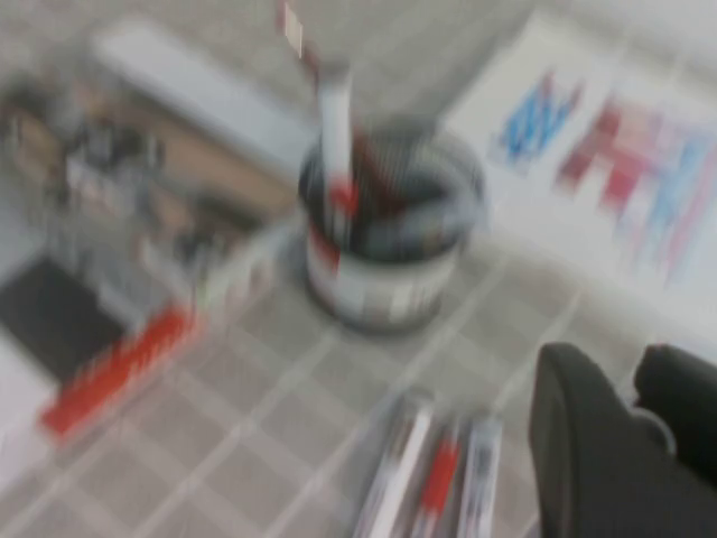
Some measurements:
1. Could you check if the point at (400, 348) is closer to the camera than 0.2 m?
No.
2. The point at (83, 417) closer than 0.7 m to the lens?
Yes.
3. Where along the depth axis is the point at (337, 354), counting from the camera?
0.379 m.
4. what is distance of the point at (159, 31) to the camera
0.499 m.
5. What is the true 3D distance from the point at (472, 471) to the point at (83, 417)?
0.196 m.
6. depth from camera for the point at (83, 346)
0.350 m.
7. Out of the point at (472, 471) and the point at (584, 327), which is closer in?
The point at (472, 471).
